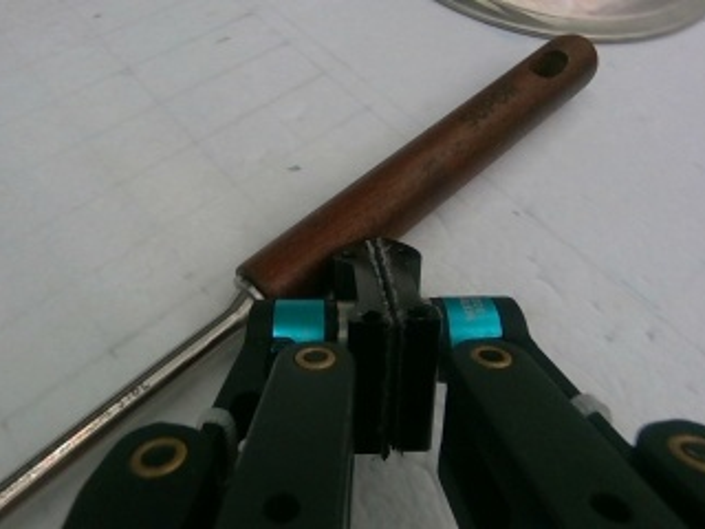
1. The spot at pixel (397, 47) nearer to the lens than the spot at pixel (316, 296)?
no
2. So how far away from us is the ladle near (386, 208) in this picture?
11.0cm
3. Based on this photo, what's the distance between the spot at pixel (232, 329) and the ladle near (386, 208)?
4.4cm
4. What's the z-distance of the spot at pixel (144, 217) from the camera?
11.6cm
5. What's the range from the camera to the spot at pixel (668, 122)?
15.1cm
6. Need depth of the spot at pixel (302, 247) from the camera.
9.2cm
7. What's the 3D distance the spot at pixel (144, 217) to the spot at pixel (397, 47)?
9.8cm
